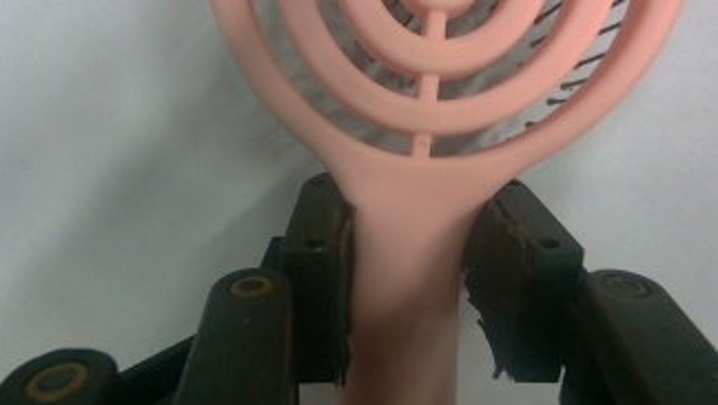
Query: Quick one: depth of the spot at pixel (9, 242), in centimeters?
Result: 11.1
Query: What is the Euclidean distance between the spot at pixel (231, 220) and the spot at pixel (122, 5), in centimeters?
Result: 5.3
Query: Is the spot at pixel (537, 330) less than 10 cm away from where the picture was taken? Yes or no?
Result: yes
